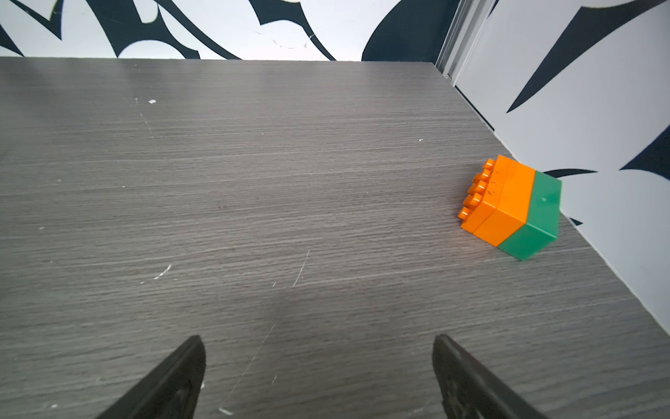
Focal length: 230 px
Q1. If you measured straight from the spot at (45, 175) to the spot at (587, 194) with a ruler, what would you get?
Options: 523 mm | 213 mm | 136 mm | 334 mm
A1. 523 mm

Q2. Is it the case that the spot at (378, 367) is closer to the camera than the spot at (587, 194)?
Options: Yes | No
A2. Yes

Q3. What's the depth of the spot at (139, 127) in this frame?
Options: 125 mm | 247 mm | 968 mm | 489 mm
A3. 247 mm

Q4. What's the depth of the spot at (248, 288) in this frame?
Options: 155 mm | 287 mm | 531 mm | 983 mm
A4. 155 mm

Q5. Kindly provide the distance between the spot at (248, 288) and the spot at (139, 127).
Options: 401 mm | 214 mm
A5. 214 mm

